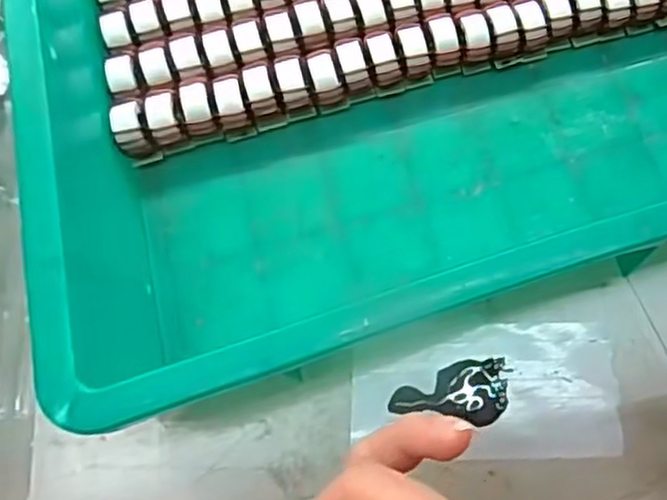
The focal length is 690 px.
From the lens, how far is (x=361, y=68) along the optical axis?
321mm

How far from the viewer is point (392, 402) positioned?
312mm

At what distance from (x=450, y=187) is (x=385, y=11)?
9.1 centimetres

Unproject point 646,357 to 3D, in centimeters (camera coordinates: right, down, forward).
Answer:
(14.1, 4.7, 30.1)

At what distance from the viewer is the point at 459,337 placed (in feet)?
1.033

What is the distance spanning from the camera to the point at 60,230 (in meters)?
0.264

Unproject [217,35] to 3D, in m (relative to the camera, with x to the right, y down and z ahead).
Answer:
(-0.054, -0.105, 0.332)

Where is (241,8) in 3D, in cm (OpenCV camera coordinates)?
(-4.4, -12.0, 33.5)

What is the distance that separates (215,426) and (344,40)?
181 mm

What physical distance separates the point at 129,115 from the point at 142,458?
0.478 feet

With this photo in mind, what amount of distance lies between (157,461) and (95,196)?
0.111 meters

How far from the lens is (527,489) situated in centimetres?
29.6

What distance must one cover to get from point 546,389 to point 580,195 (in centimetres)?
9.0

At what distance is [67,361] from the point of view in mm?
252

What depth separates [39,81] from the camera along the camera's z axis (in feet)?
0.916

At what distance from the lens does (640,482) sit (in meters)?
0.290

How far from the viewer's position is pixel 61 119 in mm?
284

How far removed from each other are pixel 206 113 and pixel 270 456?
15.1 centimetres
